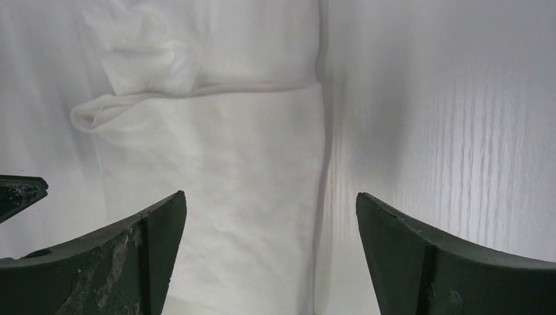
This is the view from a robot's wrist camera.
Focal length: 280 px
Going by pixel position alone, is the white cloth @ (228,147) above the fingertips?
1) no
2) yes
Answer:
2) yes
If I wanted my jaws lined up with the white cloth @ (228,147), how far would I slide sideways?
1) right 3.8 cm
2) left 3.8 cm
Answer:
2) left 3.8 cm
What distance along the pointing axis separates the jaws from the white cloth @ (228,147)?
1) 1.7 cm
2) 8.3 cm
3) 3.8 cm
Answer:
2) 8.3 cm
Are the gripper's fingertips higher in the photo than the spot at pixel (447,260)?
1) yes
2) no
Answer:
1) yes
